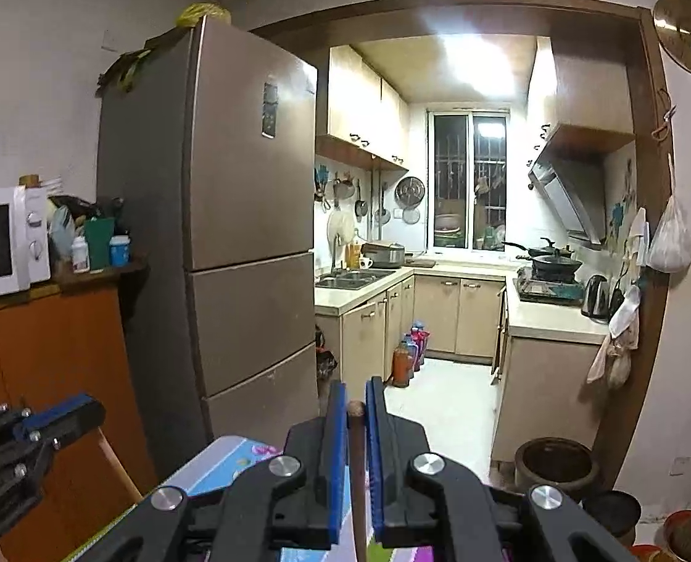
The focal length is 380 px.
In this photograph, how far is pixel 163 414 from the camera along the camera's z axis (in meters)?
1.083

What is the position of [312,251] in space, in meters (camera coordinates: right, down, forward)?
(-0.120, -0.109, 1.376)

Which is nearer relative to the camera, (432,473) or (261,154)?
(432,473)

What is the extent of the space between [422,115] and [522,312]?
2385 mm

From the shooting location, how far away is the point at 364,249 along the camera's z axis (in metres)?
3.138

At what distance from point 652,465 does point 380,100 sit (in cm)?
281.0

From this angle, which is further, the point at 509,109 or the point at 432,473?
the point at 509,109

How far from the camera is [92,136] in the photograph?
3.603 feet

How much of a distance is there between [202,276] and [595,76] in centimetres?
168.0

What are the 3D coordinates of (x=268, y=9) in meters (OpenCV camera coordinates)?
(-0.371, -1.280, 1.422)

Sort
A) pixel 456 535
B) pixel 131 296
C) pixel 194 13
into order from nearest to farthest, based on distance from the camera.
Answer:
1. pixel 456 535
2. pixel 194 13
3. pixel 131 296

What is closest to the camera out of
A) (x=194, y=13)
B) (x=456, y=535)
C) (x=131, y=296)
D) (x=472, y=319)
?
(x=456, y=535)

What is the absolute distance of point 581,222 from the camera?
180.8 cm

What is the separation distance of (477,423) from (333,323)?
1.155 meters

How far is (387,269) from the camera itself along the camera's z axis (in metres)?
3.056

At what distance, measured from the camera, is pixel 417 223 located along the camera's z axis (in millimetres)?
3488

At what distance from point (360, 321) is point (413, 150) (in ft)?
6.750

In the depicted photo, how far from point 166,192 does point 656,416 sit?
1.842 m

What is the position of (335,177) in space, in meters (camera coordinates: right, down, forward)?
(-0.076, -0.803, 2.872)

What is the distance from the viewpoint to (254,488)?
0.069 meters

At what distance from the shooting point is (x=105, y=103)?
3.537 feet

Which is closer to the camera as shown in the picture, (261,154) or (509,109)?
(261,154)

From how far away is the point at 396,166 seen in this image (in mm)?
3140
